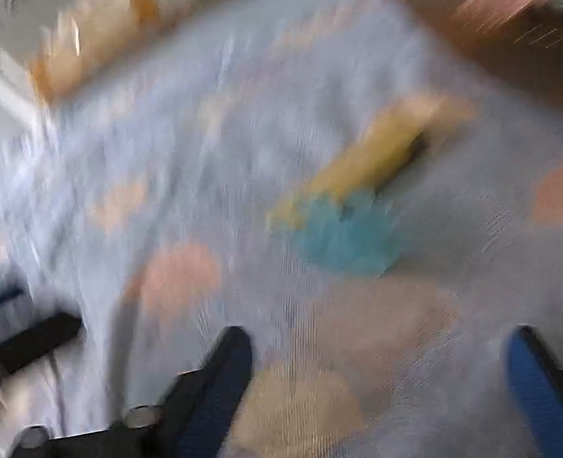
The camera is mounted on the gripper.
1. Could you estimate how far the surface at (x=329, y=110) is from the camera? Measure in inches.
I'd say 8.7 inches.
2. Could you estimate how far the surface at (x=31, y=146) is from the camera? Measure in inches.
I'd say 16.7 inches.
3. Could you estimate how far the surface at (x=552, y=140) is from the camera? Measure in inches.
I'd say 5.9 inches.
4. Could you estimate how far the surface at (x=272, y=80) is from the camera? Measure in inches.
I'd say 10.5 inches.
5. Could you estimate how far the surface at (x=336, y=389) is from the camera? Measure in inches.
I'd say 5.2 inches.
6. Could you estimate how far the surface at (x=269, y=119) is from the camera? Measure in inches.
I'd say 9.4 inches.
